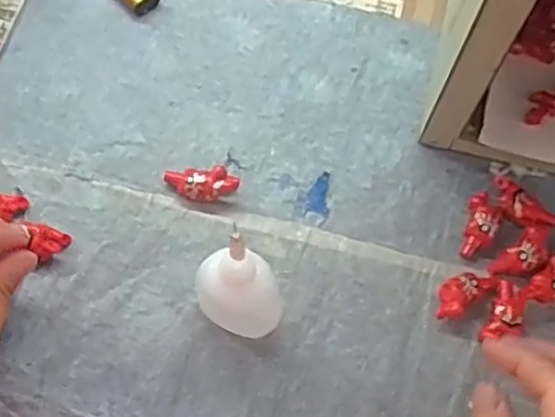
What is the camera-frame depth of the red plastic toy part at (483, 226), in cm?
37.6
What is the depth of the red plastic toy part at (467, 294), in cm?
36.2
